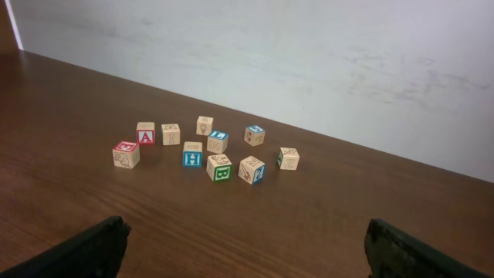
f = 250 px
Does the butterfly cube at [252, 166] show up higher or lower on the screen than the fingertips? Higher.
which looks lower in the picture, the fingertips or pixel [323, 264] Pixel [323, 264].
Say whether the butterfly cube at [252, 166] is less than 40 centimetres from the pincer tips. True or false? True.
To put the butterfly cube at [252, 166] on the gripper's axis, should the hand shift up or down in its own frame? Down.
